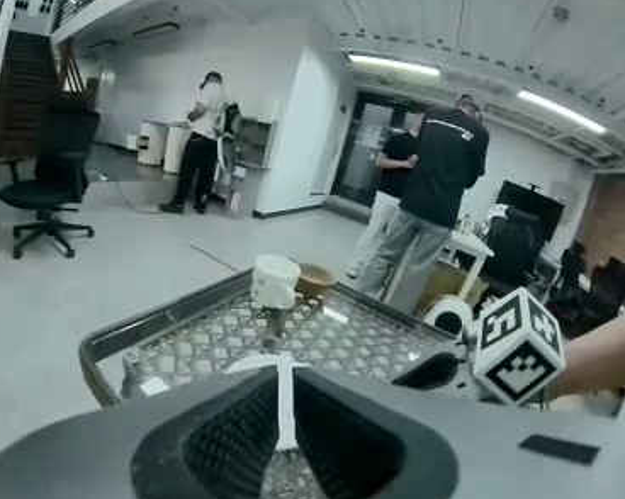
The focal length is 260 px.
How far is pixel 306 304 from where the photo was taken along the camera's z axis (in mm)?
626

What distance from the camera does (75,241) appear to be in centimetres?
153.7

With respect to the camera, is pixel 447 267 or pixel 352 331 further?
pixel 447 267

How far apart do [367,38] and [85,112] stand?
3.593 m

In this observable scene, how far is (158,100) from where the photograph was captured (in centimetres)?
377.1

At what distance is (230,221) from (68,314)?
2207 millimetres

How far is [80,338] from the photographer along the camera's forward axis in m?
0.911

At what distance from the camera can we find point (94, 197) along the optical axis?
212.5 centimetres

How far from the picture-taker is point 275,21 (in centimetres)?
274.8

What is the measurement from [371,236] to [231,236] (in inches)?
56.76

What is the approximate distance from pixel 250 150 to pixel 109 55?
5.312 meters

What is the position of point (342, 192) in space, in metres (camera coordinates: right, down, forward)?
(0.667, -1.255, 5.596)

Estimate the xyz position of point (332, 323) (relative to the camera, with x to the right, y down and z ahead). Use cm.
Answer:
(4.6, 17.1, 58.5)

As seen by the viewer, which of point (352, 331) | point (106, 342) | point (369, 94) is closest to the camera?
point (106, 342)

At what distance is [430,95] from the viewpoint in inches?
159.15

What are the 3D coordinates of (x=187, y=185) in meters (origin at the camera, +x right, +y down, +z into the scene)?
(-1.508, -0.776, 2.827)

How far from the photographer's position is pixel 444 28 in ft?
7.341

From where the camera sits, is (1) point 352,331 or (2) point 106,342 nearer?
(2) point 106,342

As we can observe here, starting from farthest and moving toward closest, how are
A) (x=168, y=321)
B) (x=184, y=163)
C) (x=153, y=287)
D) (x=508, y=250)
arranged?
(x=184, y=163) → (x=508, y=250) → (x=153, y=287) → (x=168, y=321)

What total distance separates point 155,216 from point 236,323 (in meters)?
2.608

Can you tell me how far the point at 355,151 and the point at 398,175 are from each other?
3.403 metres

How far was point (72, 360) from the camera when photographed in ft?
2.619

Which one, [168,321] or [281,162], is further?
[281,162]
